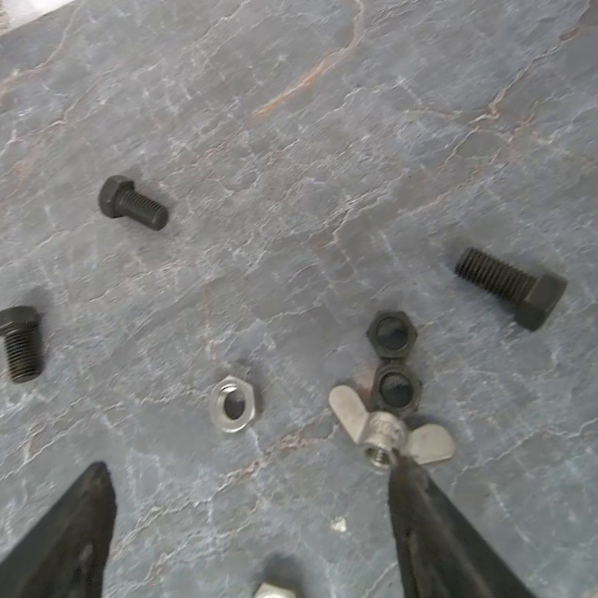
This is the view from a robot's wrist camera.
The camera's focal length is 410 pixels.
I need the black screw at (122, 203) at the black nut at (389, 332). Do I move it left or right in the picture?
right
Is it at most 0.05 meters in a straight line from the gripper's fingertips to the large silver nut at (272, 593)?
no
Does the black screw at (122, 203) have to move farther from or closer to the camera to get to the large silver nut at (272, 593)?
closer
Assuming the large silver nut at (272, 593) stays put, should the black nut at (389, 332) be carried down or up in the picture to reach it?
down
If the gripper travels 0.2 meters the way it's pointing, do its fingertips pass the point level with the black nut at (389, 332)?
yes
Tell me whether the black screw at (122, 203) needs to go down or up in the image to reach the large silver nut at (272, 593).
down
